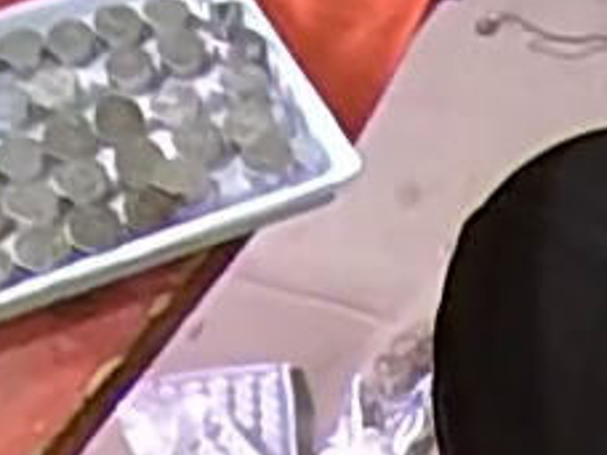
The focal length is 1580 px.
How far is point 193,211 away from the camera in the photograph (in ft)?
1.101

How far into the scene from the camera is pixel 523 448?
1.425ft

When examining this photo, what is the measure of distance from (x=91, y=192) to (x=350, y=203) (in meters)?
0.746

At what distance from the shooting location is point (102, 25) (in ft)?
1.255

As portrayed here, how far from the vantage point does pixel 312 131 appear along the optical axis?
13.97 inches

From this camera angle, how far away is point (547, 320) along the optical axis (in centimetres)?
42.4

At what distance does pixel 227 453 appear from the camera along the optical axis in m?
0.957

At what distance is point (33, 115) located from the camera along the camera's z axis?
14.34 inches

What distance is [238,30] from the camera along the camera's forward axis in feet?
1.239

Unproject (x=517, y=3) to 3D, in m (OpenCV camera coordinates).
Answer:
(0.168, -0.176, 1.228)

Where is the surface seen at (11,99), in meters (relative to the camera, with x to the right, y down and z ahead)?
(-0.066, -0.029, 0.369)

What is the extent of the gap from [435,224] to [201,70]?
0.756 metres

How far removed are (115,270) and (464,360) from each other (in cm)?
14.7

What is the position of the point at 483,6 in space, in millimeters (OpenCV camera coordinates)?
(138, -170, 1209)

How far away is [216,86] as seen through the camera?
36.4 cm

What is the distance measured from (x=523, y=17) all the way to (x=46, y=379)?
950 mm
